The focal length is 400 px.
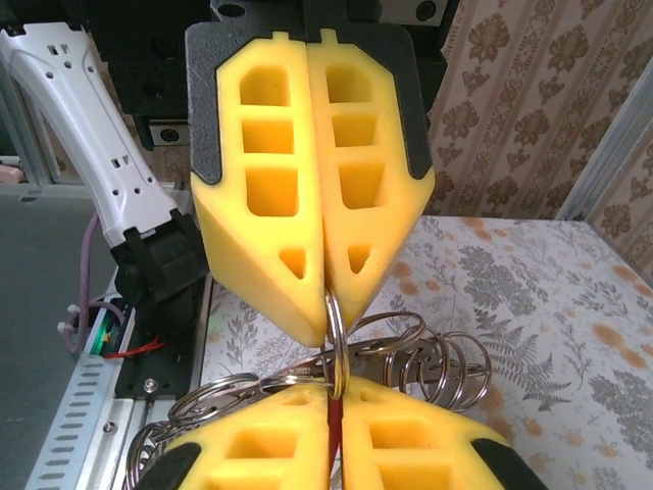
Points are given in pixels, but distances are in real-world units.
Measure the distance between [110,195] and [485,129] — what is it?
0.622m

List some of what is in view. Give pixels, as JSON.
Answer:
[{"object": "red key", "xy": [332, 437]}, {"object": "keyring", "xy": [336, 340]}]

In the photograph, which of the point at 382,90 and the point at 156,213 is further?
the point at 156,213

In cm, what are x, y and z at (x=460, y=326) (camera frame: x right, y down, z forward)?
(17.7, 11.0, 53.6)

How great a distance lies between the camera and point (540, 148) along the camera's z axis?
757 mm

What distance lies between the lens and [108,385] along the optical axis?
409 millimetres

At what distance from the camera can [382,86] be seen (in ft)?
0.292

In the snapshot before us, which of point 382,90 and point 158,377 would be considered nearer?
point 382,90

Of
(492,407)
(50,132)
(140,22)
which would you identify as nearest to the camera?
(140,22)

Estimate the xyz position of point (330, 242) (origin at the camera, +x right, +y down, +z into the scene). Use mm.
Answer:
(0, 0, 79)

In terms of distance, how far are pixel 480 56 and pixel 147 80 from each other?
64.9 centimetres

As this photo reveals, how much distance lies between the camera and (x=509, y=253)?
678 millimetres

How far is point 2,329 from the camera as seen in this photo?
0.443m

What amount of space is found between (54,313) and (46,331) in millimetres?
26

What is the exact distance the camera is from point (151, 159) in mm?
676

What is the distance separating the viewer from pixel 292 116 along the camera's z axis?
82mm

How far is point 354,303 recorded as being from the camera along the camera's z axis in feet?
0.254

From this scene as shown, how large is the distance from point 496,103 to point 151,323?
63.9 centimetres
